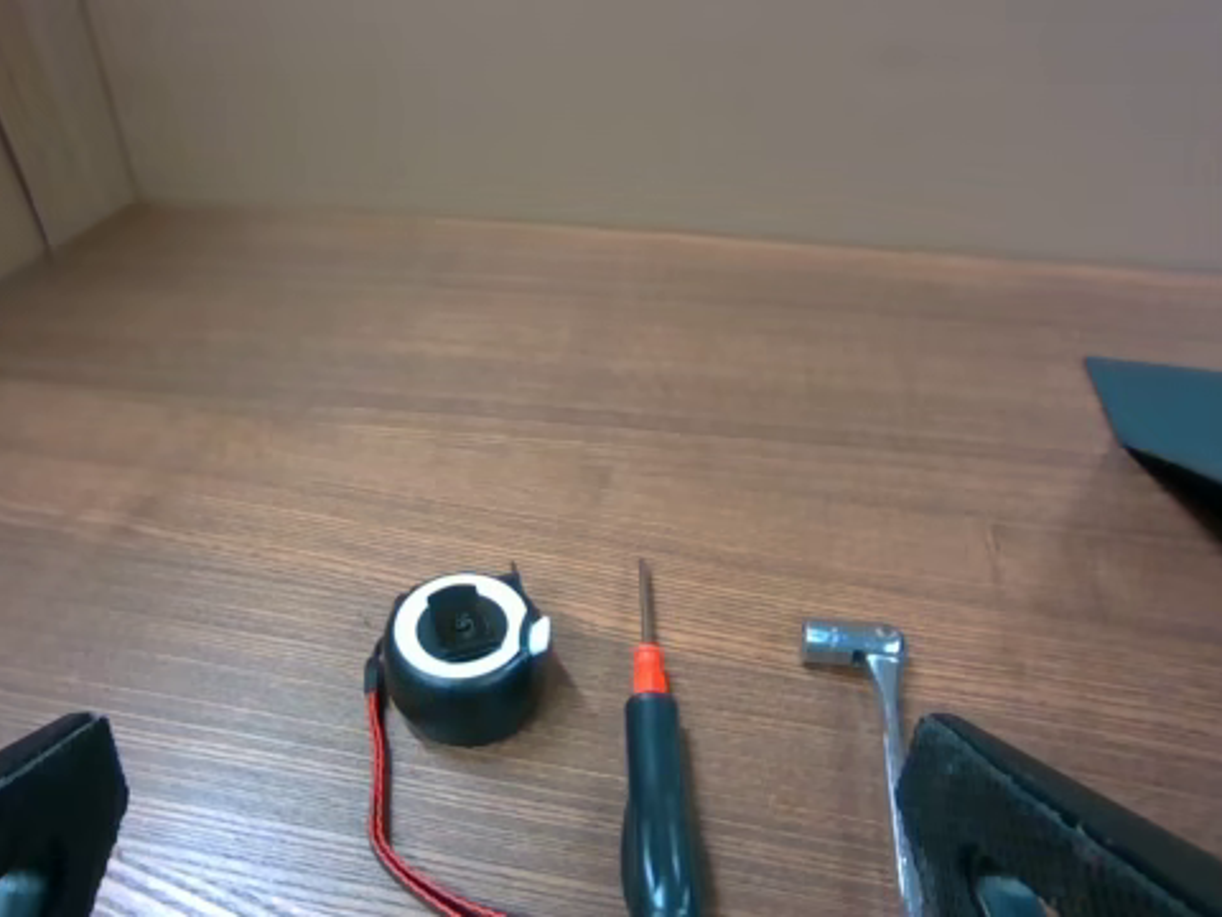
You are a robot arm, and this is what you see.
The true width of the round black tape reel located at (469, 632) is 5 cm.
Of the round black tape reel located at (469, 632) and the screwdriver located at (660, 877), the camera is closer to the screwdriver.
